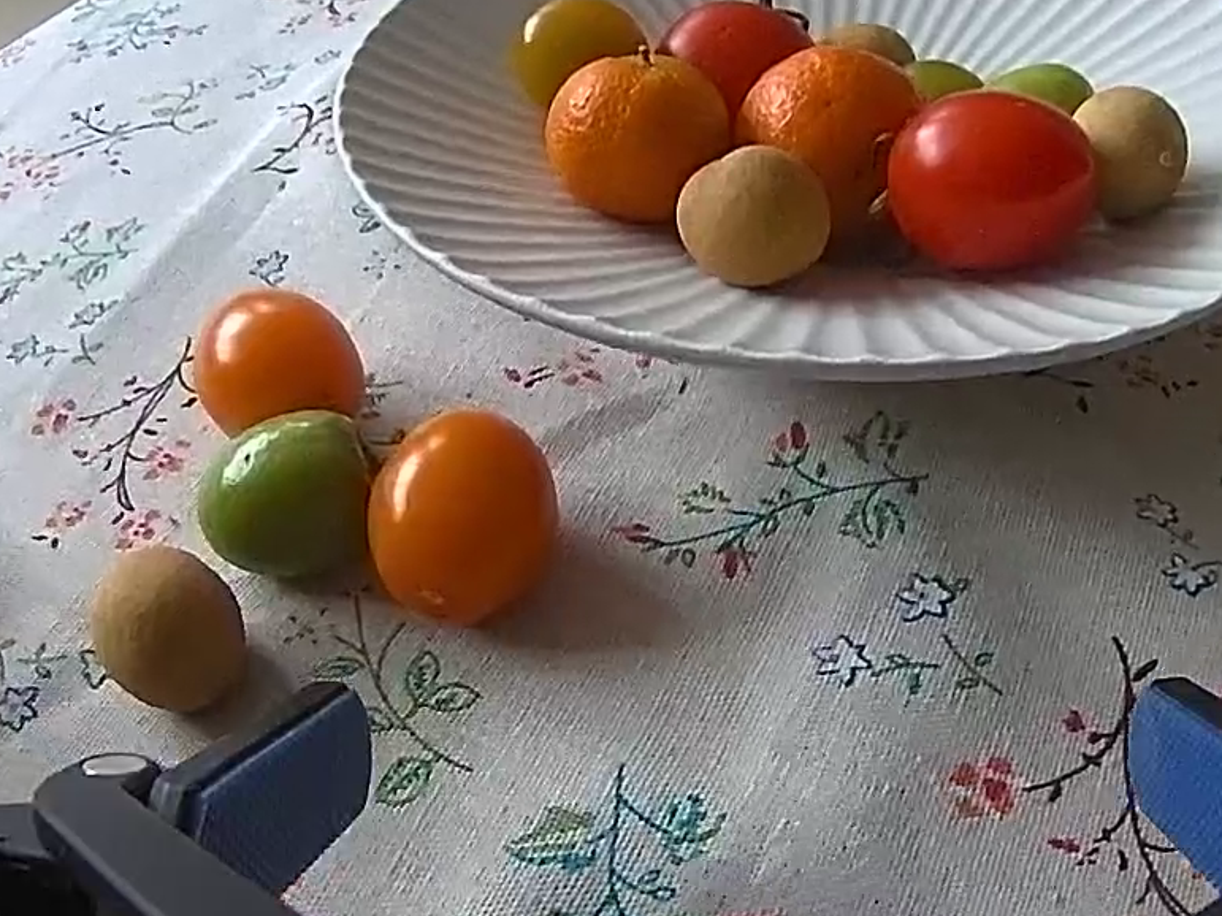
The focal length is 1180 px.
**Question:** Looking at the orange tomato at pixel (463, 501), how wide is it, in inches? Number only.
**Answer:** 1.2

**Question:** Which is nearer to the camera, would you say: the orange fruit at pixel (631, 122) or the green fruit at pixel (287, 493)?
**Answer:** green fruit

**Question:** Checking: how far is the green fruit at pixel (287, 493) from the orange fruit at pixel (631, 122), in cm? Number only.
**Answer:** 9.3

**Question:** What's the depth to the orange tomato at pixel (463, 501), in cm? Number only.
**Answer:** 17.3

